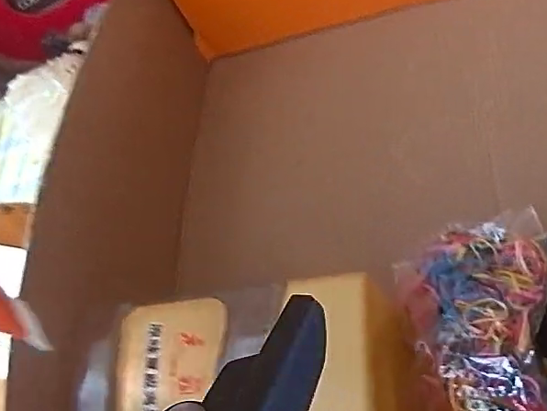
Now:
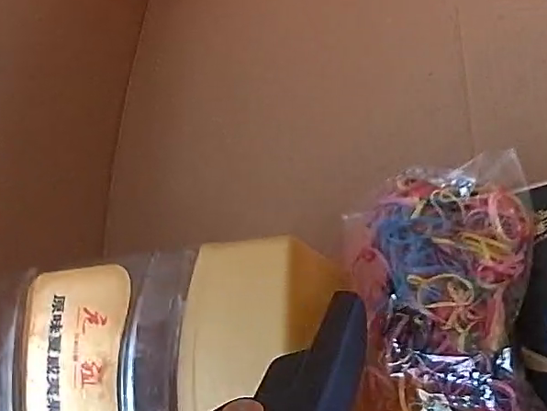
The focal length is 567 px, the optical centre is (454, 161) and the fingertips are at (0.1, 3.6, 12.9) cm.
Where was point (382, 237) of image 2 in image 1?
[432, 276]
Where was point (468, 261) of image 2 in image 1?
[502, 290]
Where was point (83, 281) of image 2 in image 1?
[180, 312]
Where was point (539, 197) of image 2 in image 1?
out of view
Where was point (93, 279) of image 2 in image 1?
[188, 309]
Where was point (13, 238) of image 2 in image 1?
[101, 278]
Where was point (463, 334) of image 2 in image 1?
[499, 342]
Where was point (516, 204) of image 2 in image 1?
[536, 248]
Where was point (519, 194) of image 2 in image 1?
[539, 240]
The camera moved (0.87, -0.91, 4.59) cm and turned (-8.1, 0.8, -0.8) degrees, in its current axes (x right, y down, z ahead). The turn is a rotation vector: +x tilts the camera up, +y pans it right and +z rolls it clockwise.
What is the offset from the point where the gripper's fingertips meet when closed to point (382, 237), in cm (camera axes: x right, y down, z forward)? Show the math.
Same point in image 1: (432, 276)
Lens distortion: small
Corrected for the turn = (432, 276) rotated by (8.1, -0.8, 0.8) degrees = (424, 194)
Parallax in y = 194 - 237 = -43 px
Pixels from centre = 194 - 161 = 33 px
Depth = (focal length * move down - pixels from centre * move ahead) / parallax = (567 * (-0.91) - 33 * 4.59) / (-43) = (-515.97 - 151.47) / (-43) = -667.44 / (-43) = 15.5 cm
Right of the camera = (x - centre x) * depth / focal length = (382 - 454) * 15.5 / 567 = -2.0 cm
Down from the camera = (y - centre y) * depth / focal length = (237 - 161) * 15.5 / 567 = 2.1 cm
Offset = (right, down, depth) - fingertips = (-2.0, 2.1, 15.5) - (0.1, 3.6, 12.9) = (-2.1, -1.5, 2.6) cm
Would the fingertips close on that exact spot? no
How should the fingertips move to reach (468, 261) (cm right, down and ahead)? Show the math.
Same point in image 1: (502, 290)
Lens distortion: small
Corrected for the turn = (502, 290) rotated by (8.1, -0.8, 0.8) degrees = (492, 208)
Parallax in y = 208 - 261 = -53 px
Pixels from centre = 208 - 161 = 47 px
Depth = (focal length * move down - pixels from centre * move ahead) / parallax = (567 * (-0.91) - 47 * 4.59) / (-53) = (-515.97 - 215.73) / (-53) = -731.7 / (-53) = 13.8 cm
Right of the camera = (x - centre x) * depth / focal length = (468 - 454) * 13.8 / 567 = 0.3 cm
Down from the camera = (y - centre y) * depth / focal length = (261 - 161) * 13.8 / 567 = 2.4 cm
Offset = (right, down, depth) - fingertips = (0.3, 2.4, 13.8) - (0.1, 3.6, 12.9) = (0.2, -1.2, 0.9) cm
Would the fingertips close on that exact spot? maybe
